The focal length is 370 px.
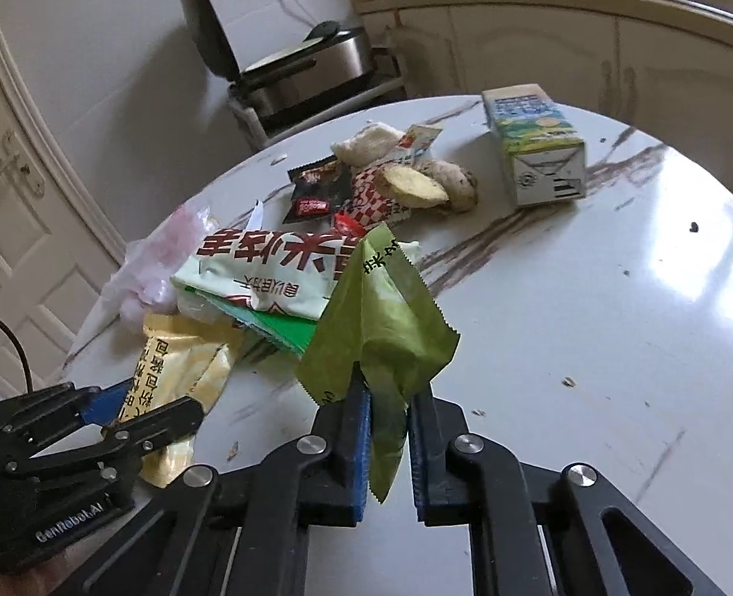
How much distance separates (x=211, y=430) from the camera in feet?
0.60

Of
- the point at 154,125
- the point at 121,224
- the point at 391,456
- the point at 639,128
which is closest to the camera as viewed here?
the point at 391,456

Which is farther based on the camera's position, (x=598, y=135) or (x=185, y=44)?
(x=185, y=44)

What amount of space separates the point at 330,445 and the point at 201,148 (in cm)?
123.0

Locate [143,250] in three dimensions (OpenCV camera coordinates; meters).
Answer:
(-0.248, -0.051, 0.354)

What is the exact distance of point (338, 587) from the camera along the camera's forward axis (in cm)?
11.4

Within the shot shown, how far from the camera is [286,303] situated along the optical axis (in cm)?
19.2

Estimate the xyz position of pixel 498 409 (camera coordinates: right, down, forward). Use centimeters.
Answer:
(5.5, 4.7, 14.4)

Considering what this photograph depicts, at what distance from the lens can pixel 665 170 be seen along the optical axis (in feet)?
0.64

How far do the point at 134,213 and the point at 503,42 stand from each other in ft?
3.96

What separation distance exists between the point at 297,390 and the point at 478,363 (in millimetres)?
91

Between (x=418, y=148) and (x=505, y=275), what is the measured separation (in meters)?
0.12

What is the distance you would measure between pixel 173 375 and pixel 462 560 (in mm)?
179

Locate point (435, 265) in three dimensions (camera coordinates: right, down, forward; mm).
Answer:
(40, -19, 209)

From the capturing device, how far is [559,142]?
7.01 inches

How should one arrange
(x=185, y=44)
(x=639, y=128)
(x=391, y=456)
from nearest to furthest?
(x=391, y=456) → (x=639, y=128) → (x=185, y=44)

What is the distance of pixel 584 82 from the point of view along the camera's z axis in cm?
51.2

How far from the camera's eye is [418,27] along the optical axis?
798 mm

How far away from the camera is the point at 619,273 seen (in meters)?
0.16

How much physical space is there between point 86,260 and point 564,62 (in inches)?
59.40

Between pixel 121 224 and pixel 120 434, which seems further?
pixel 121 224

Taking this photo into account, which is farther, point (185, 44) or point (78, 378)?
point (185, 44)

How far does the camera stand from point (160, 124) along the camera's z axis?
941mm
